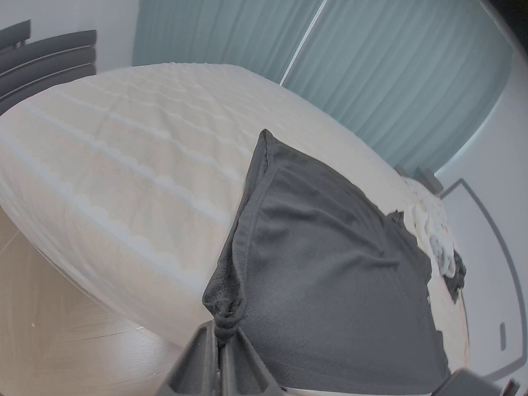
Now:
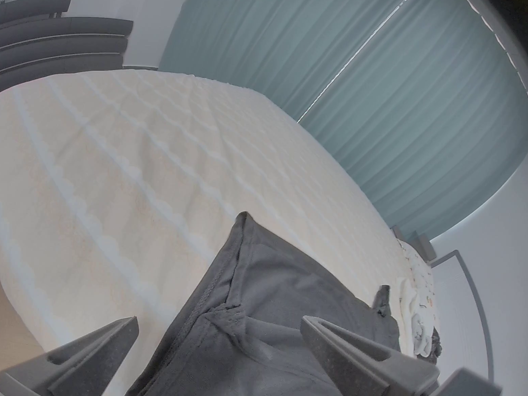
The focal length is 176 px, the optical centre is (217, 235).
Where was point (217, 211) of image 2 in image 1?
[236, 153]
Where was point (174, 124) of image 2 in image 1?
[178, 101]
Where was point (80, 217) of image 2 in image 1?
[135, 167]
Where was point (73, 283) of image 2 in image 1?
[143, 209]
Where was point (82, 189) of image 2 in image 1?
[128, 151]
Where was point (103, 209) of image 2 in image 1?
[150, 160]
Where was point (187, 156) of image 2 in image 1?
[199, 120]
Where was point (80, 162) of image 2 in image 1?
[117, 135]
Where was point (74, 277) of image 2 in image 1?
[143, 205]
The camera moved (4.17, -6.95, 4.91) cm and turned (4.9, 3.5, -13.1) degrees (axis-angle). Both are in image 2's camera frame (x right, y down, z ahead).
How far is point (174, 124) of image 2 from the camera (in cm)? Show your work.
Match in image 1: (178, 101)
Lens distortion: too large to triangulate
Depth by eye ≈ 29.6 cm
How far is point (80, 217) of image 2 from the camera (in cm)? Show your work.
Match in image 1: (135, 167)
Lens distortion: too large to triangulate
Depth by eye ≈ 14.5 cm
